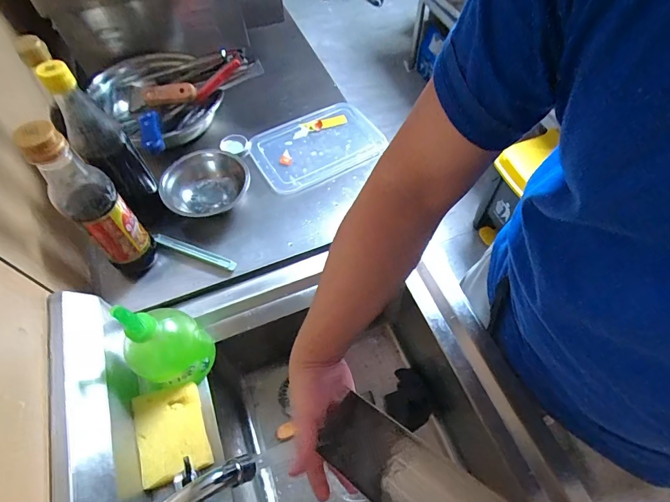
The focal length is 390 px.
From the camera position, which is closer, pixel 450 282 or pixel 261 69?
pixel 261 69

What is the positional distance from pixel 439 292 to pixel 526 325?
17.2 cm

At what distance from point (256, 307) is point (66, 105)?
1.103 feet

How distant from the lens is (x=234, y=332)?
545 mm

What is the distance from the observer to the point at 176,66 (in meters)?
0.73

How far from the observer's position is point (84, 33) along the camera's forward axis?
2.355 ft

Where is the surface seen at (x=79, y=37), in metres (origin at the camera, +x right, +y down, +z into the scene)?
(-0.465, -0.391, 0.727)

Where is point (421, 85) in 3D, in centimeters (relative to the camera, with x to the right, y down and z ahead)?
(46.5, -88.3, 203.9)

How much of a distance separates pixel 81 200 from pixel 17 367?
187 millimetres

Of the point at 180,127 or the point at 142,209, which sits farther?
the point at 180,127

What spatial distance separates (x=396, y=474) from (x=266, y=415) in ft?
1.01

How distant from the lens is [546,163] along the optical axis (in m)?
0.38

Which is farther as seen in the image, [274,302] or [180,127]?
[180,127]

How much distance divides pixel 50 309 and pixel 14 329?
62mm

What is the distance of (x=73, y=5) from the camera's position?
0.66m

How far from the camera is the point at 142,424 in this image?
1.503 ft

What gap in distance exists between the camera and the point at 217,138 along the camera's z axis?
0.83 meters

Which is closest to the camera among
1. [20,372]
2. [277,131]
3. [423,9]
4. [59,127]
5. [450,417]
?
[20,372]

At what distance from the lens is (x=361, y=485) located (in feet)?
1.35

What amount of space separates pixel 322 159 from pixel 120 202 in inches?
12.85

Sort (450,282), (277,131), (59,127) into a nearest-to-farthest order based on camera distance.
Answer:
1. (59,127)
2. (277,131)
3. (450,282)

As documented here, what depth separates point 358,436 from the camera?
440 mm

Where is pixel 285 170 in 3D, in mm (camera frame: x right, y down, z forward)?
(-84, -138, 667)
